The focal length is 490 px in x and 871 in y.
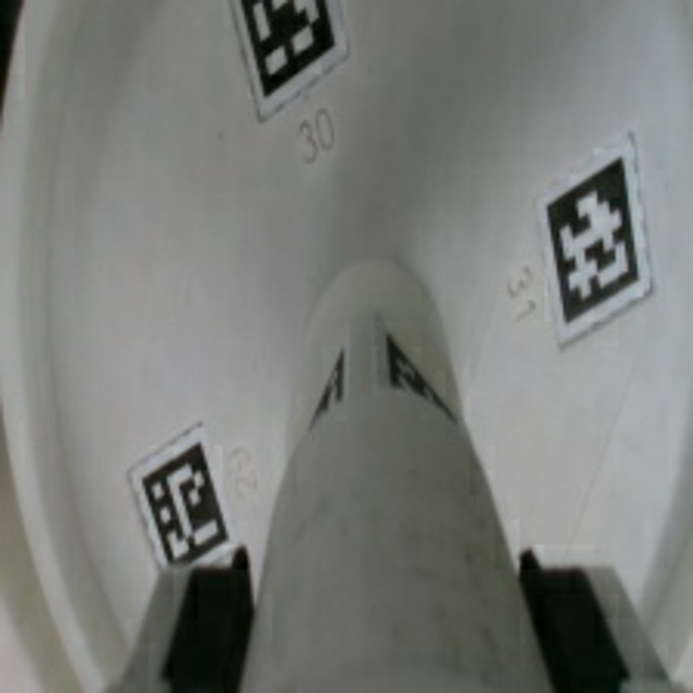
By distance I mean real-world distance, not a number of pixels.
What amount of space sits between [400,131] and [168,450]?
0.087 metres

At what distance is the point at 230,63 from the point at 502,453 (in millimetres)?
97

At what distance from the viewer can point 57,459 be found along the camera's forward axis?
0.145m

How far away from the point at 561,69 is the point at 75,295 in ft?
0.449

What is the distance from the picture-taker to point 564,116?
4.95 inches

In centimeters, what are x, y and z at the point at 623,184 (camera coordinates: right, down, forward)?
(7.1, -2.3, 12.8)

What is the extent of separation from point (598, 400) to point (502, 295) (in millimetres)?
33

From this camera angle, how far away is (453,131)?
5.04 inches

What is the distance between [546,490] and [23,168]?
0.151m

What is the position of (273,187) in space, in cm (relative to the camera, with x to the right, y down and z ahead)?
(-2.1, -2.4, 13.3)

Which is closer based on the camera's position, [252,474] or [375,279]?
[375,279]

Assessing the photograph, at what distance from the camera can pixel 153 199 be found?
0.136 m

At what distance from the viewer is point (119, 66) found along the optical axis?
0.130 metres

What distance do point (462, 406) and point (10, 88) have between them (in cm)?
12.6

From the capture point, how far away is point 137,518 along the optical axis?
152 millimetres

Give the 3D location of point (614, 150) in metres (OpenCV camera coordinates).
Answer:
(0.068, -0.028, 0.126)

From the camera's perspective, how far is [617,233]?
130 millimetres

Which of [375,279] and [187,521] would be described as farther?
[187,521]

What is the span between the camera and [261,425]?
0.476ft

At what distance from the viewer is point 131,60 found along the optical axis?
130 mm
